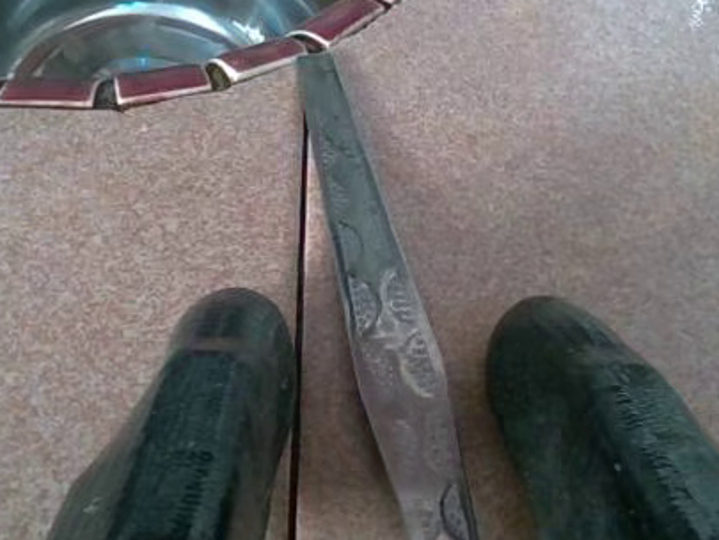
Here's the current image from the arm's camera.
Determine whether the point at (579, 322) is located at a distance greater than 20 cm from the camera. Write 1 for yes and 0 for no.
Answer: 0
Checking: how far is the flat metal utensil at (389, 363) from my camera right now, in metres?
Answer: 0.103 m.
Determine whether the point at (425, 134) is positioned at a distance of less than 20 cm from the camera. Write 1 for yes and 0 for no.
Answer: 1
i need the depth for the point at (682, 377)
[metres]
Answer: Around 0.106 m.
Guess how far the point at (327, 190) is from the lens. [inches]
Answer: Estimated at 4.7 in.
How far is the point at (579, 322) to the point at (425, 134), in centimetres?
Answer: Roughly 4.7 cm in a straight line.
